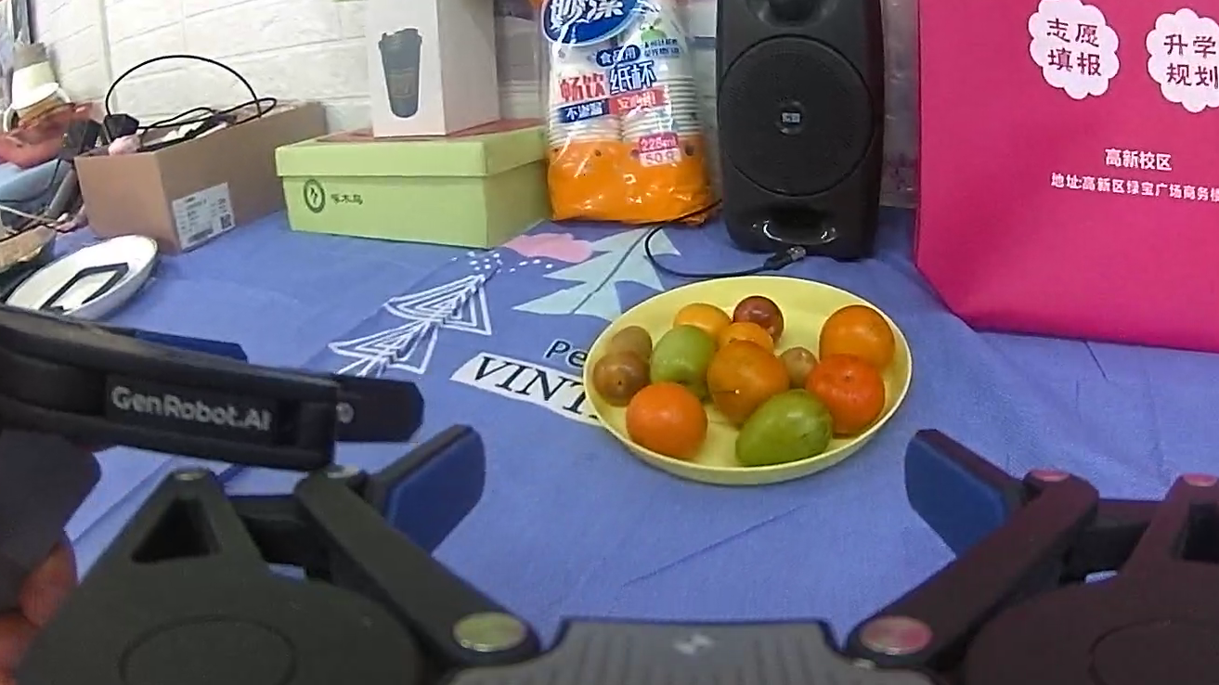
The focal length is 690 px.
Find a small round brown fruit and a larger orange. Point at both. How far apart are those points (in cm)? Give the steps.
Small round brown fruit: at (619, 375), depth ~ 37.4 cm
Larger orange: at (857, 329), depth ~ 37.0 cm
Offset across the image ~ 13.2 cm
Depth offset = 37.4 - 37.0 = 0.4 cm
Total distance = sqrt(offset across the image**2 + depth offset**2) = sqrt(13.2**2 + 0.4**2) = 13.2 cm
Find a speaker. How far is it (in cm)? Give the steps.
Pixel: (800, 44)
Edge pixels: (718, 103), (883, 103)
Span in pixels = 883 - 718 = 165 px
Real span ~ 12.3 cm
Depth = focal length * real span / span in pixels = 690 * 12.3 / 165 = 51.4 cm
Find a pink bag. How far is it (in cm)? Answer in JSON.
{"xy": [1120, 115], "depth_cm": 38.2}
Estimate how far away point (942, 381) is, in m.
0.369
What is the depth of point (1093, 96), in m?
0.387
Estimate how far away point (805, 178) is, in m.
0.506
